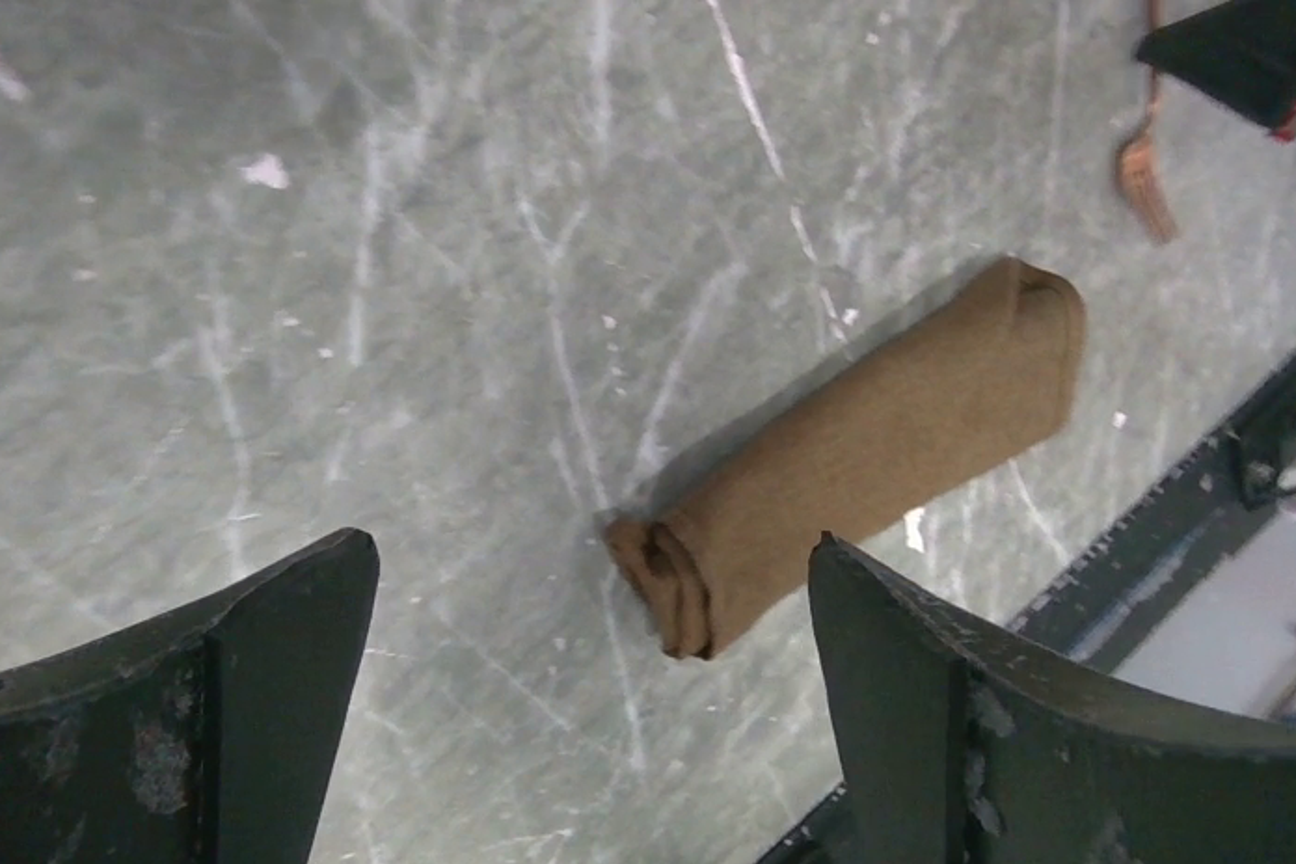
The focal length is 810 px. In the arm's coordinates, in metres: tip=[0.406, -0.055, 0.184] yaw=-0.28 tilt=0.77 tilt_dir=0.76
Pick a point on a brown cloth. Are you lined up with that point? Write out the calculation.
Brown cloth: pixel (956, 395)
Where the gripper would land if lowered straight down: (402, 395)
Error right in the image ≈ 0.259 m
Error up in the image ≈ -0.013 m
Image right, in the arm's axes = (cos(yaw), sin(yaw)) = (cos(-0.28), sin(-0.28)) = (0.961, -0.276)
Image up, in the arm's axes = (-sin(yaw), cos(yaw)) = (0.276, 0.961)
Move = error right × image right + error up × image up = 0.259 × (0.961, -0.276) + (-0.013) × (0.276, 0.961) = (0.245, -0.084) m
Goal = tip + move = (0.406, -0.055) + (0.245, -0.084) = (0.651, -0.139) m
Distance to move = √(0.245² + (-0.084)²) = 0.259 m
Lined up (within 0.02 m)? 0.259 ≥ 0.02, so no
